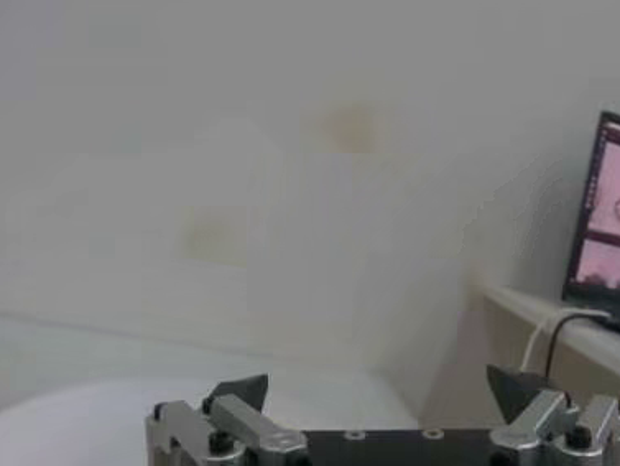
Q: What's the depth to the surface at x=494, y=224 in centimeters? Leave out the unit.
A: 74.7
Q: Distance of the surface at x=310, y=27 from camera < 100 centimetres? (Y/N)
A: Y.
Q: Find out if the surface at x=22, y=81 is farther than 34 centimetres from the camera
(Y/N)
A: Y.
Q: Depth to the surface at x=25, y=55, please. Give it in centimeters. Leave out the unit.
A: 62.7
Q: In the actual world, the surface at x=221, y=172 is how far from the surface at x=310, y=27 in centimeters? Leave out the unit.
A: 20.7
